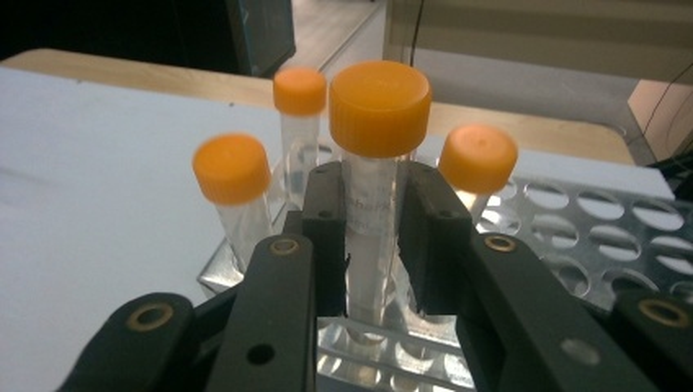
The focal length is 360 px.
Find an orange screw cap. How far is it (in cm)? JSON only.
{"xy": [479, 149], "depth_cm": 10.3}
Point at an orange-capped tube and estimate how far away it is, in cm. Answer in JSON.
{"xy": [229, 159], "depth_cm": 10.0}
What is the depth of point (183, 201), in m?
0.269
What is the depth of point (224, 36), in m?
1.371
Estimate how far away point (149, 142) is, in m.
0.324
